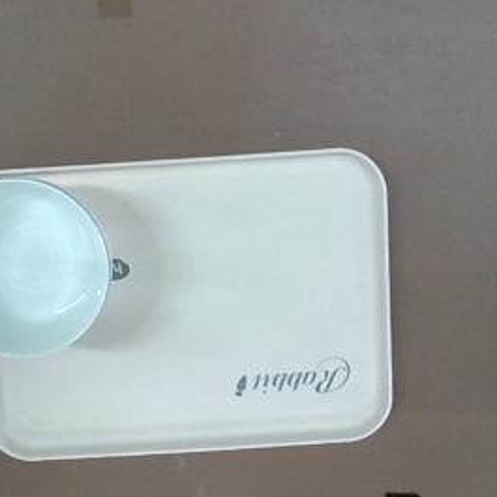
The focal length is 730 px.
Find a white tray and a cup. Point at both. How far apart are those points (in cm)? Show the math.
White tray: pixel (242, 334), depth ≈ 54.5 cm
Cup: pixel (17, 250), depth ≈ 52.3 cm
Difference in the image plane ≈ 17.4 cm
Depth difference = 54.5 − 52.3 = 2.2 cm
Distance = √(difference in the image plane² + depth difference²) = √(17.4² + 2.2²) = 17.5 cm
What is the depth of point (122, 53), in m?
0.514
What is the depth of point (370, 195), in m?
0.528
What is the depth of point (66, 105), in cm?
52.0
